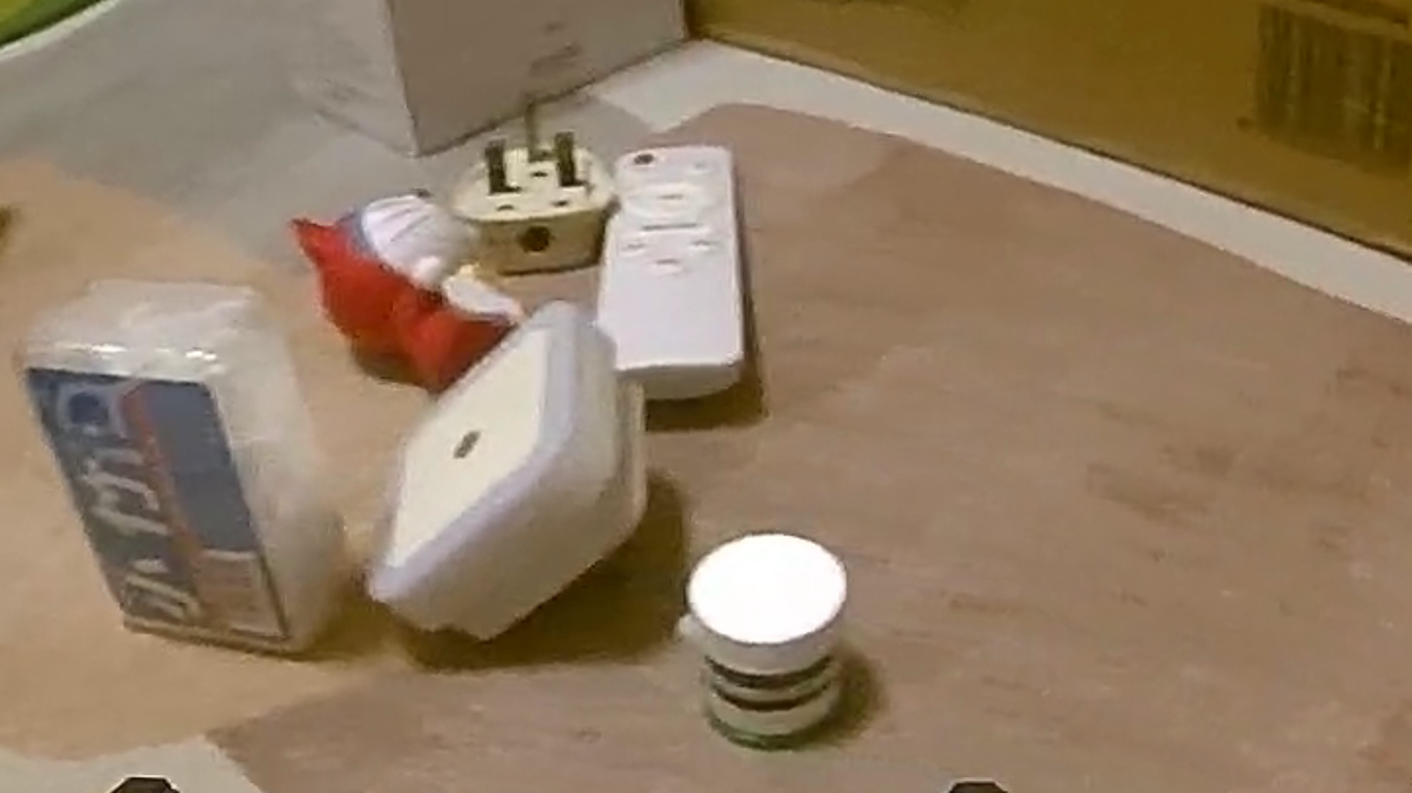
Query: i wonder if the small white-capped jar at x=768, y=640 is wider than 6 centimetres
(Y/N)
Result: N
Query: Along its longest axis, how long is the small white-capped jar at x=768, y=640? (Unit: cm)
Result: about 4.3 centimetres
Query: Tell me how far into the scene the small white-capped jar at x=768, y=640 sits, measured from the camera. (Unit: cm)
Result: about 27.7 centimetres
